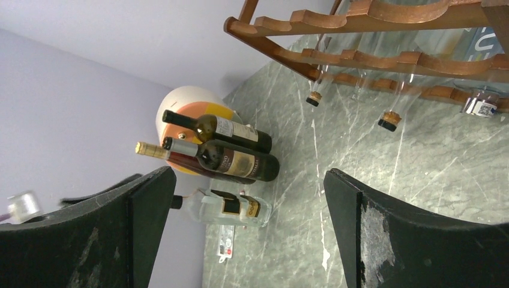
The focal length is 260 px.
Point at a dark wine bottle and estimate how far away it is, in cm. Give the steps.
Location: (212, 127)
Edge pixels: (162, 120), (271, 139)
Size in pixels = √((271 - 162)² + (139 - 120)²) = 111 px
Real size ≈ 29.1 cm
Depth = focal length × real size / size in pixels = 260 × 29.1 / 111 = 68.2 cm
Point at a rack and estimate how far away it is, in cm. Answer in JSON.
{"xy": [373, 16], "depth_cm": 24.0}
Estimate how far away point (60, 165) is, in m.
0.720
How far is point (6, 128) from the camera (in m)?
0.676
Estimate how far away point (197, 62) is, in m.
0.873
